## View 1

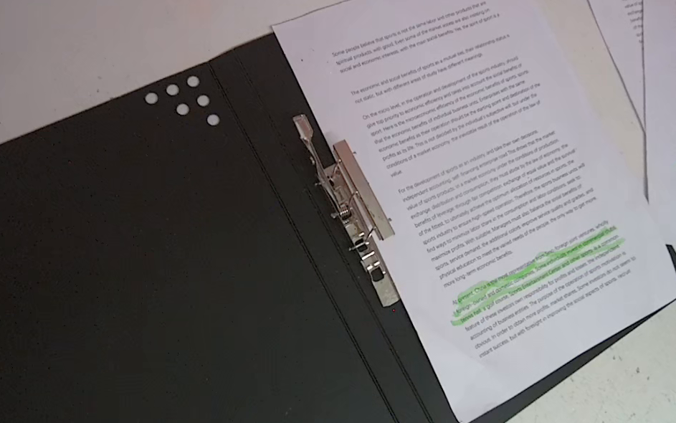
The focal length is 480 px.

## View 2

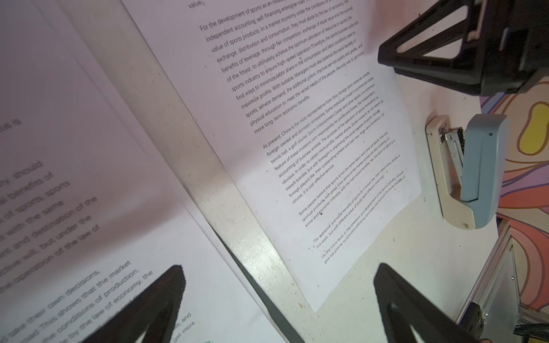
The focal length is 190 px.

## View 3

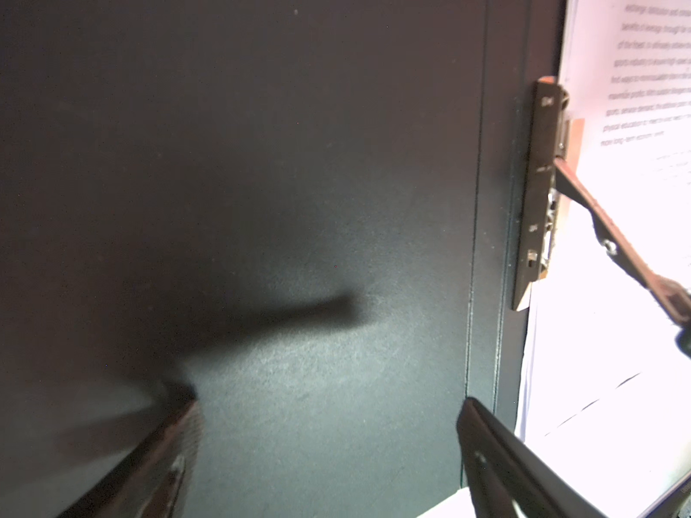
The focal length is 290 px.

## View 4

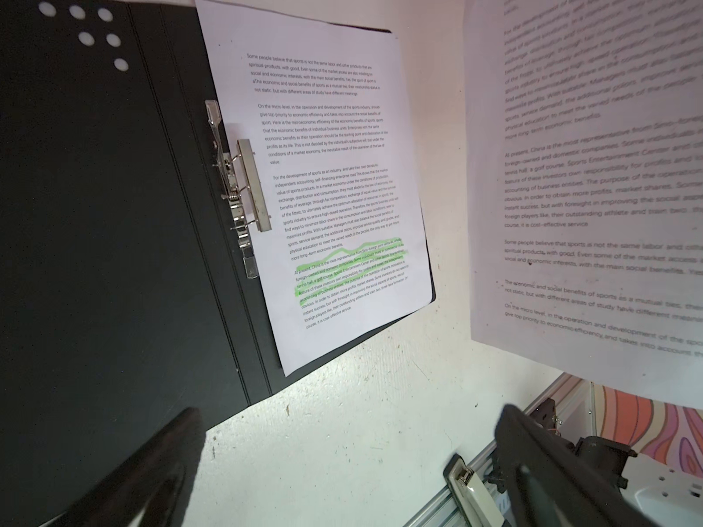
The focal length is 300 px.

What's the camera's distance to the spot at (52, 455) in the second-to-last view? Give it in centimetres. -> approximately 7.7 centimetres
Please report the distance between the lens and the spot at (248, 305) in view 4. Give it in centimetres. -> approximately 25.8 centimetres
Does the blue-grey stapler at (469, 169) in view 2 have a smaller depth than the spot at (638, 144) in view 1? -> yes
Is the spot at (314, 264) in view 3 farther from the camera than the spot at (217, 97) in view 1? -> no
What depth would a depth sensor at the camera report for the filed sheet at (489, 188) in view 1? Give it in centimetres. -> approximately 36.1 centimetres
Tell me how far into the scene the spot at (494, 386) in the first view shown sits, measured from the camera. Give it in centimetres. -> approximately 31.2 centimetres
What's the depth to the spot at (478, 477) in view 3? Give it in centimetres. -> approximately 8.7 centimetres
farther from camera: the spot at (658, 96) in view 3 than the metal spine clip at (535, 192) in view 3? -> yes
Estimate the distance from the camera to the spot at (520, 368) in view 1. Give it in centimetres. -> approximately 31.8 centimetres
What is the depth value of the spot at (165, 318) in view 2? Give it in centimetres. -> approximately 8.2 centimetres
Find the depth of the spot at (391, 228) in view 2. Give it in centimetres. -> approximately 23.0 centimetres
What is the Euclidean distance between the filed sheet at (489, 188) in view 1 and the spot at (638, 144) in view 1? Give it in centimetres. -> approximately 13.9 centimetres
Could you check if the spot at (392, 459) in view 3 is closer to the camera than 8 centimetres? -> no
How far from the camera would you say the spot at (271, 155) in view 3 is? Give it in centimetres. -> approximately 8.4 centimetres
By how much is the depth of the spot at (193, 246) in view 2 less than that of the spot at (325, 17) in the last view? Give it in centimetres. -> 15.8 centimetres
